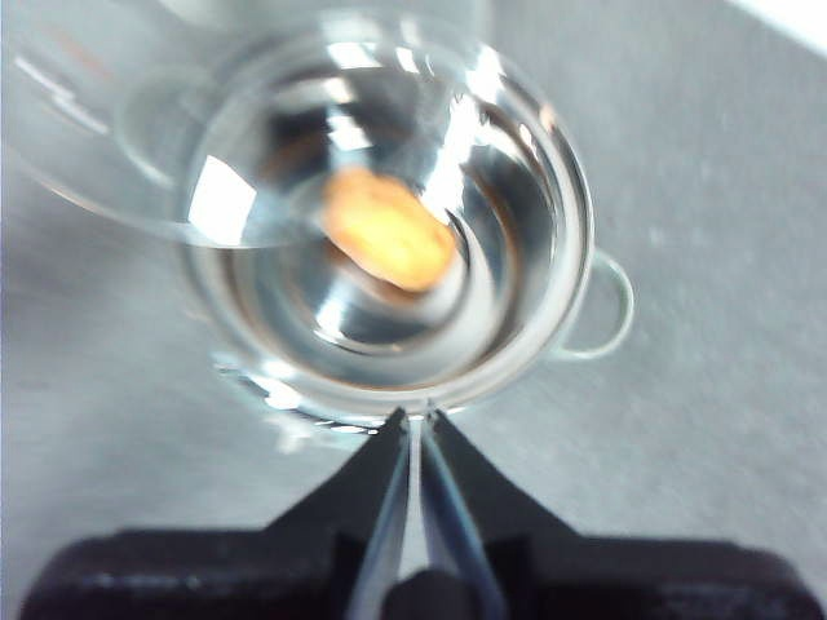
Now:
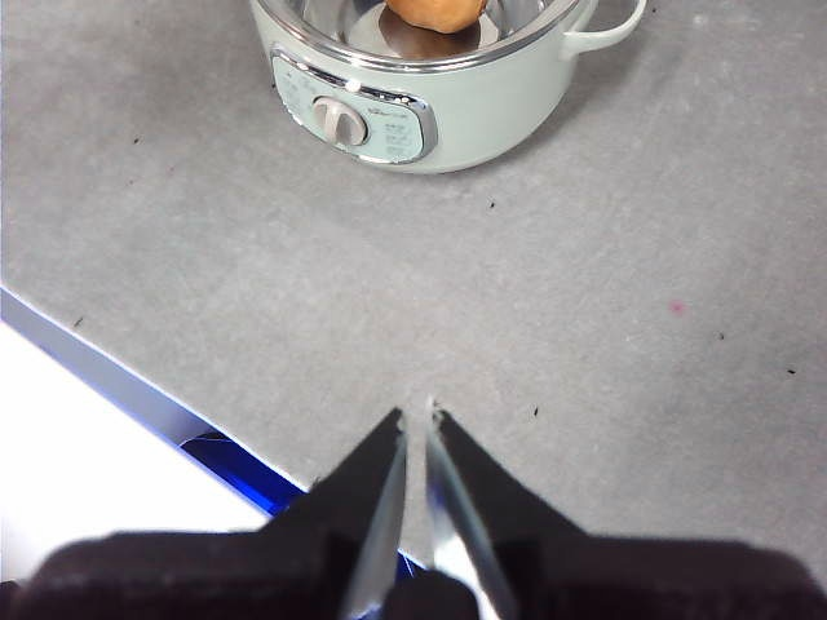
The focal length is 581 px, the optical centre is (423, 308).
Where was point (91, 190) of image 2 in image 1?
out of view
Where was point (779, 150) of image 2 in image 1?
[737, 384]
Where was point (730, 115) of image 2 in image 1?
[691, 345]
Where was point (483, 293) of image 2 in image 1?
hidden
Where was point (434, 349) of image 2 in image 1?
out of view
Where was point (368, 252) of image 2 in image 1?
hidden
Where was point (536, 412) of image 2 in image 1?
out of view
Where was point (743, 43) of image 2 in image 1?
[702, 261]
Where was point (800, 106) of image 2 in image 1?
[755, 334]
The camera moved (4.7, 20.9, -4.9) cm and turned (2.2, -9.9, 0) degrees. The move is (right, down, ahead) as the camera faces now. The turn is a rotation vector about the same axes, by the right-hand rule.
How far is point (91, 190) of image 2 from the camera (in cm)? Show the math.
Same point in image 1: out of view, so can't triangulate
Estimated depth ~ 47.6 cm
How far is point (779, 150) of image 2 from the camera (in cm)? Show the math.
Same point in image 1: (737, 384)
Lens distortion: small
With the camera's turn undone = (737, 384) rotated by (-2.2, 9.9, 0) degrees = (884, 418)
Parallax in y = 418 - 150 = 268 px
Pixels from centre = 418 - 308 = 110 px
Depth = (focal length * move down - pixels from centre * move ahead) / parallax = (581 * 20.9 - 110 * (-4.9)) / 268 = (12142.9 - (-539)) / 268 = 12681.9 / 268 = 47.3 cm
